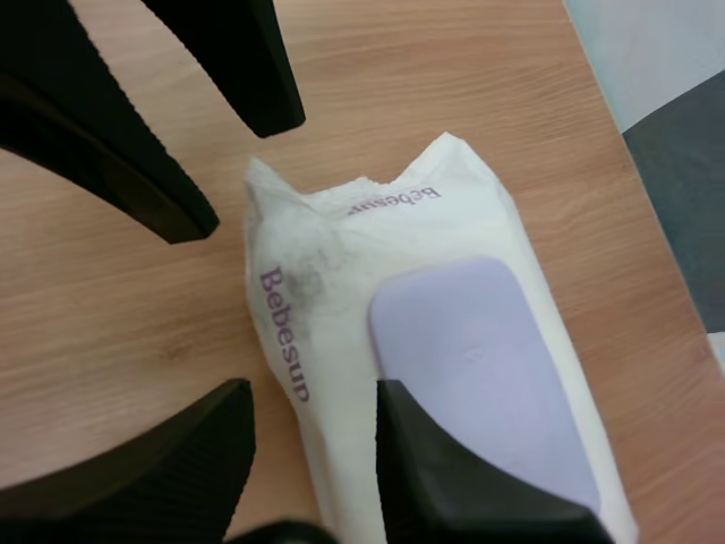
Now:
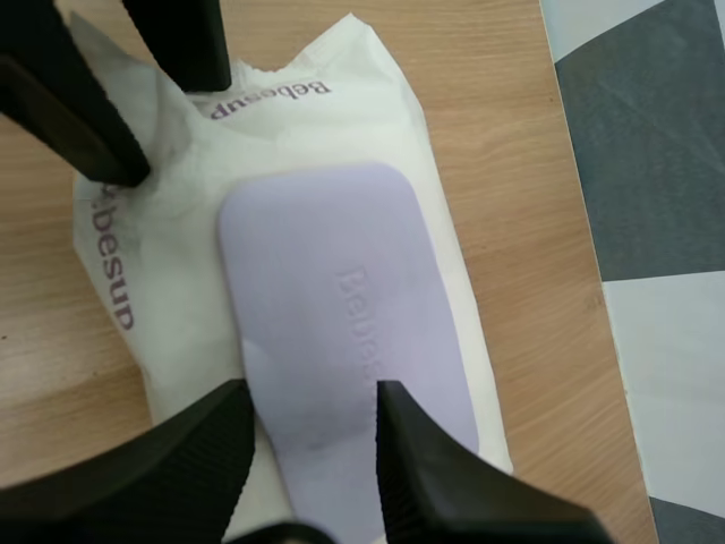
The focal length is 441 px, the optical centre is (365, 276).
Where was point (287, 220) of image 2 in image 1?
[420, 308]
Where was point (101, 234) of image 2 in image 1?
[279, 328]
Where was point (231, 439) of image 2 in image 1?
on the gripper
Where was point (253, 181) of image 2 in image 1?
[392, 280]
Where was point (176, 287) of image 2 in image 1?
[341, 367]
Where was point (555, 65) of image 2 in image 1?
[623, 135]
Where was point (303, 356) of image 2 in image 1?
[443, 419]
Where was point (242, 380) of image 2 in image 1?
hidden
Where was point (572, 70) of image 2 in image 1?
[642, 138]
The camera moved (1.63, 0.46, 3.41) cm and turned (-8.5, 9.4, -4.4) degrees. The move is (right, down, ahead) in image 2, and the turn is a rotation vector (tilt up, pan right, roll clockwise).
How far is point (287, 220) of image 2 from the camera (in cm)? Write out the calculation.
Same point in image 1: (420, 308)
Lens distortion: small
With the camera's turn undone = (420, 308) rotated by (8.5, -9.4, 4.4) degrees = (347, 244)
Shift in x = 347 − 287 = 60 px
Pixels from centre = 347 − 365 = -18 px
Depth = (focal length × move right − pixels from centre × move ahead) / shift = (441 × 1.63 − (-18) × 3.41) / 60 = (718.83 − (-61.38)) / 60 = 780.21 / 60 = 13.0 cm
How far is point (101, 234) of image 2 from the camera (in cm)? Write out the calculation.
Same point in image 1: (279, 328)
Lens distortion: small
With the camera's turn undone = (279, 328) rotated by (8.5, -9.4, 4.4) degrees = (200, 253)
Shift in x = 200 − 101 = 99 px
Pixels from centre = 200 − 365 = -165 px
Depth = (focal length × move right − pixels from centre × move ahead) / shift = (441 × 1.63 − (-165) × 3.41) / 99 = (718.83 − (-562.65)) / 99 = 1281.48 / 99 = 12.9 cm
